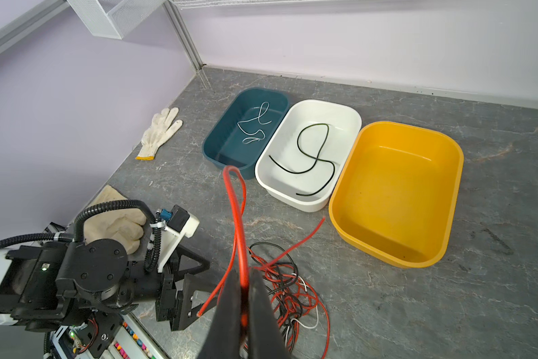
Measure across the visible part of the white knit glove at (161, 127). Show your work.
Real span ≈ 21.3 cm
Edges: (135, 158), (178, 108)
Apparent span = √((178 - 135)² + (158 - 108)²) = 66 px
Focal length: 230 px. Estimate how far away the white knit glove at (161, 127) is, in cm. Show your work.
Distance from the camera = focal length × real span / apparent span = 230 × 21.3 / 66 = 74.2 cm
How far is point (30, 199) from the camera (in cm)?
62.6
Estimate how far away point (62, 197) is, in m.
0.687
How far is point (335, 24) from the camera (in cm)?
57.9
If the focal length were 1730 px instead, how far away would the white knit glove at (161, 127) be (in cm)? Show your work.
Distance from the camera = focal length × real span / apparent span = 1730 × 21.3 / 66 = 558.3 cm
